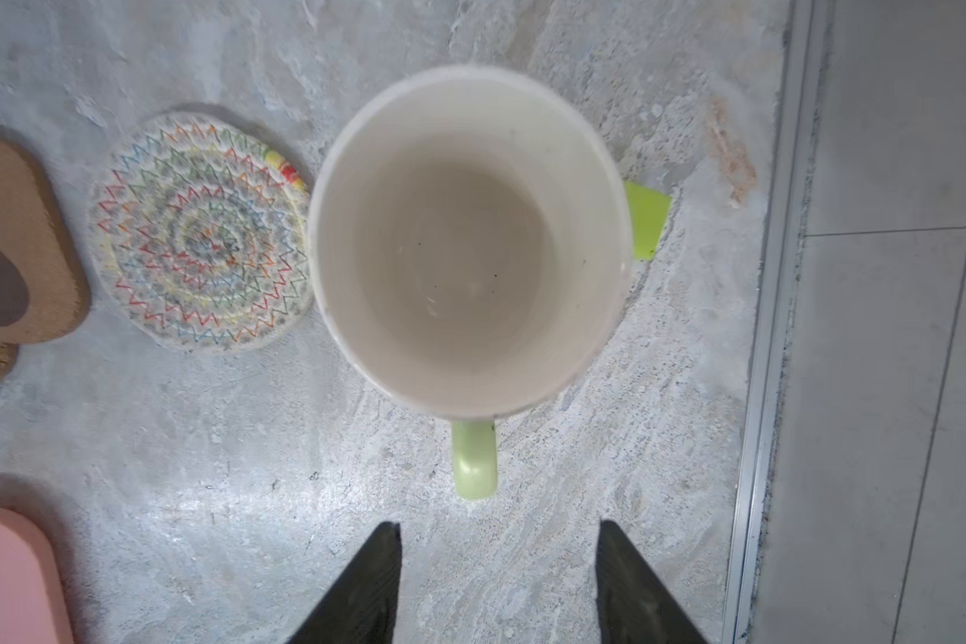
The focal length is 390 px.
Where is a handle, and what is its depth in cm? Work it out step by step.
Position in the image: (471, 435)
Edges: (452, 460), (495, 459)
Apparent size = √((495 - 452)² + (460 - 459)²) = 43 px
Real size ≈ 1.4 cm
Distance from the camera = focal length × real size / apparent size = 390 × 1.4 / 43 = 12.7 cm
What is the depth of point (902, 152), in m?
0.22
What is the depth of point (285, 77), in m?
0.19
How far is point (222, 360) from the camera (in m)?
0.21
